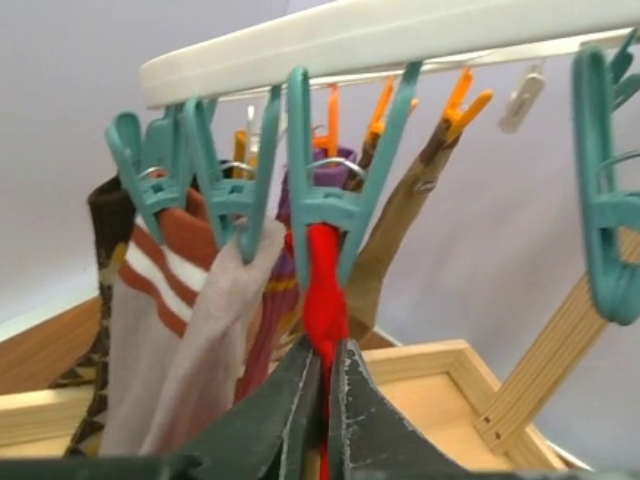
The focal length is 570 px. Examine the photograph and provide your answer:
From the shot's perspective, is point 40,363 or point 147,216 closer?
point 147,216

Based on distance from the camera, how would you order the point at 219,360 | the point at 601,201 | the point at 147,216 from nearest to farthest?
the point at 601,201 → the point at 219,360 → the point at 147,216

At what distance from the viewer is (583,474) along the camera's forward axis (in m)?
0.032

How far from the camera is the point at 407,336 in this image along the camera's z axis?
81.5cm

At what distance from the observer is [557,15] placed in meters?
0.102

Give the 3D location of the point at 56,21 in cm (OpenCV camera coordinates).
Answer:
(-22.3, -18.6, 50.4)

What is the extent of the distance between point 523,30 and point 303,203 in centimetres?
6.1

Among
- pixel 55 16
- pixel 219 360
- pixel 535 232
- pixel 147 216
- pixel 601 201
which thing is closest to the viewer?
pixel 601 201

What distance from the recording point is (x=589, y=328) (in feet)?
1.741

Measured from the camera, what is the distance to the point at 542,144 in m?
0.632

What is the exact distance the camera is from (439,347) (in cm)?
69.4

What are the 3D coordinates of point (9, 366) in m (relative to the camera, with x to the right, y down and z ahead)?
(-0.290, 0.119, 0.551)

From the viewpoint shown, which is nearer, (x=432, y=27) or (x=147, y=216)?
(x=432, y=27)

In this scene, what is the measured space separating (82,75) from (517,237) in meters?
0.502

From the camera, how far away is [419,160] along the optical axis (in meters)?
0.460

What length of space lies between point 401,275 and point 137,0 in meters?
0.461

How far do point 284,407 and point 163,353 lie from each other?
0.600 feet

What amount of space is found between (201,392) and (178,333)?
51mm

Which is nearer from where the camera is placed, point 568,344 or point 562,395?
point 568,344

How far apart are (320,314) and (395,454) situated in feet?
0.183

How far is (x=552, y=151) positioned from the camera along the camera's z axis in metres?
0.628

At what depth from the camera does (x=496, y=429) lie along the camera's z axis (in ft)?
2.077

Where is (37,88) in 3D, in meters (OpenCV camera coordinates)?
(-0.248, -0.133, 0.523)
